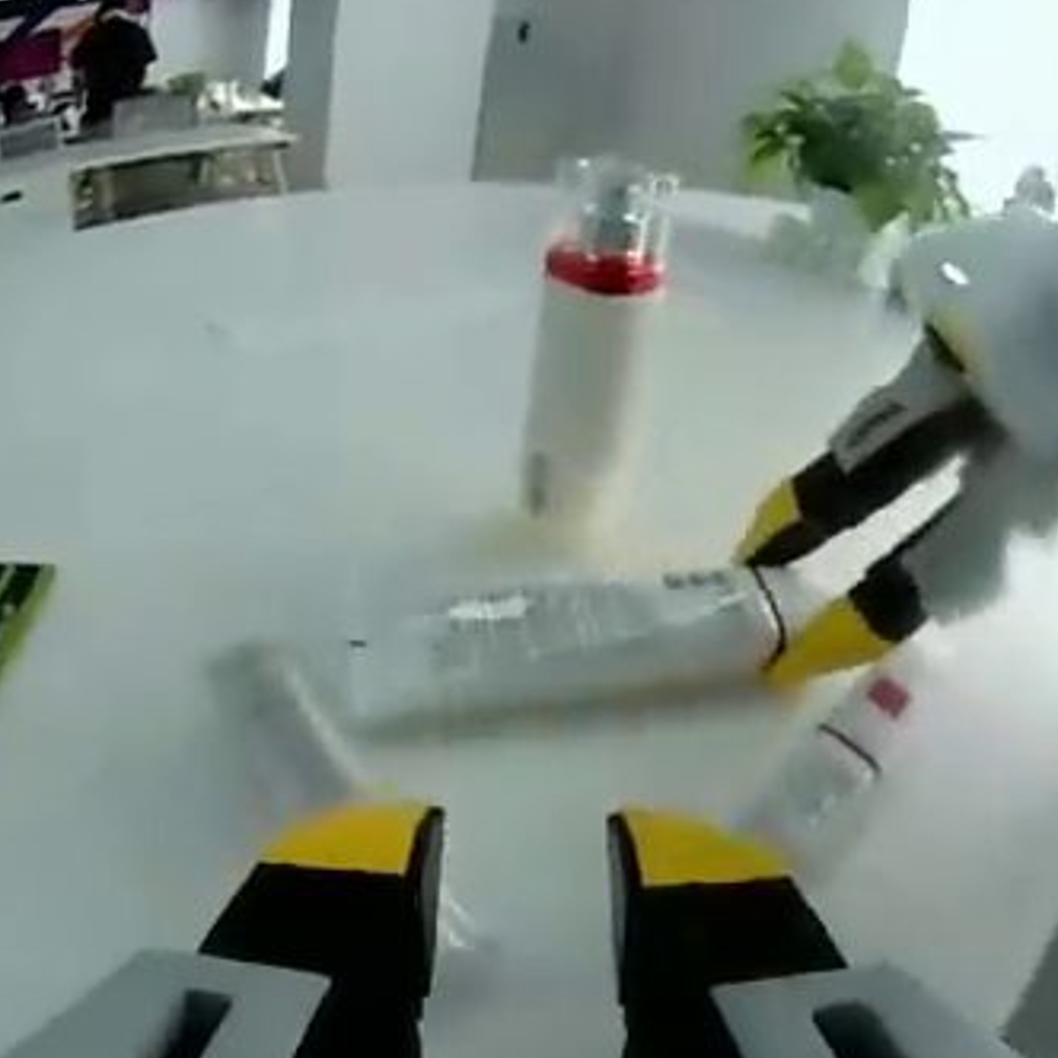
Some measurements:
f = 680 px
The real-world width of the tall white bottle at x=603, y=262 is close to 2 inches.
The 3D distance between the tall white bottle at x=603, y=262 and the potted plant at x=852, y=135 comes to 34 inches.
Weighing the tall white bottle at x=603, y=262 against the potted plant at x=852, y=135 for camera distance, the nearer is the tall white bottle.
